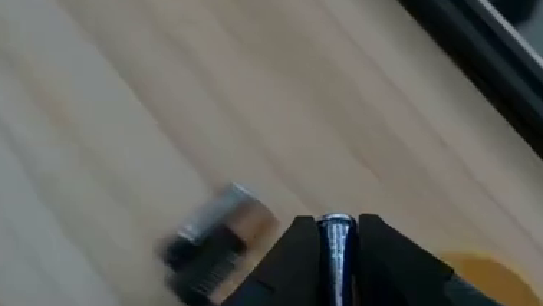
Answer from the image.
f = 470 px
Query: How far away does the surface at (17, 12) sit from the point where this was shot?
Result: Roughly 21.1 centimeters.
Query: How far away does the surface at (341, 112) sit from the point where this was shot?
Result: Roughly 21.6 centimeters.
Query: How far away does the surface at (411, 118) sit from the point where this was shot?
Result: Roughly 21.9 centimeters.
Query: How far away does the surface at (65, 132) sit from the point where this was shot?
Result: Roughly 20.0 centimeters.
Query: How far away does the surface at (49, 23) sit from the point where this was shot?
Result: Roughly 21.2 centimeters.
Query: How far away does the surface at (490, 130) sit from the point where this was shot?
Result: Roughly 22.3 centimeters.
